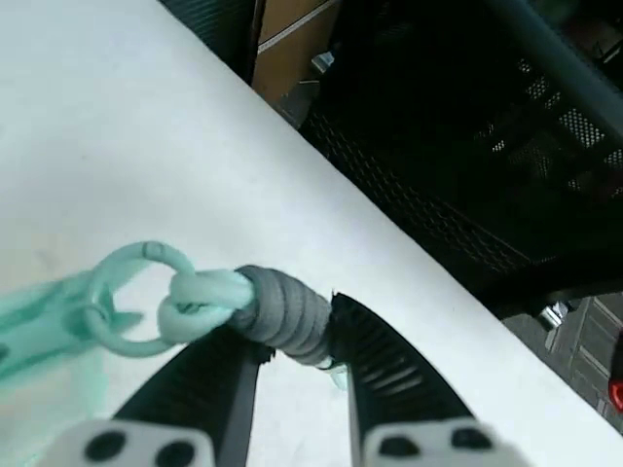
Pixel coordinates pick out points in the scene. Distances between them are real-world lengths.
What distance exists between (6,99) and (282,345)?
351 millimetres

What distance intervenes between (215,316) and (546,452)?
402mm

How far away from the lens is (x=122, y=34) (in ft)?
1.35

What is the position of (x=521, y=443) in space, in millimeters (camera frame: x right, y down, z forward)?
(174, 183, 385)

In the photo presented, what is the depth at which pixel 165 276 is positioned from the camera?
0.33 m

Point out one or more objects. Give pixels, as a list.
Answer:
- mint ring [132, 296]
- grey-wound cord [281, 308]

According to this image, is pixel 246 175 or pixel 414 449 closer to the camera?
pixel 414 449

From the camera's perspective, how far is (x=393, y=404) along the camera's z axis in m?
0.09

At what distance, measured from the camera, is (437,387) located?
0.10 meters

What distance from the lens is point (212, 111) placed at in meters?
0.41

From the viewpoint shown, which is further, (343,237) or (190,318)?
(343,237)

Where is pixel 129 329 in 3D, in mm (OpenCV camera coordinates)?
(-133, 66, 305)

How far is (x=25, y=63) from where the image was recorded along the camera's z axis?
361 millimetres

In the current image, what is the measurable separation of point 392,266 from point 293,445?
180 millimetres

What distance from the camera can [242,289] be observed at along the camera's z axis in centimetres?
11.1

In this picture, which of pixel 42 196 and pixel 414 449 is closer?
pixel 414 449

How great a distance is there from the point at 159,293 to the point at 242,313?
0.770 feet

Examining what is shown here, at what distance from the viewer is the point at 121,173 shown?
351 millimetres
